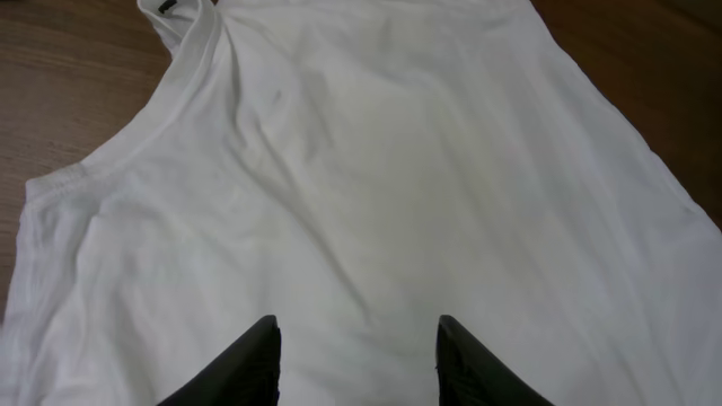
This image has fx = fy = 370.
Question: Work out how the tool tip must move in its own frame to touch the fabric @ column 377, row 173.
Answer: right 0.012 m; down 0.025 m; forward 0.179 m

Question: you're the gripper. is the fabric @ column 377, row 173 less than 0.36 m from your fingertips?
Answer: yes

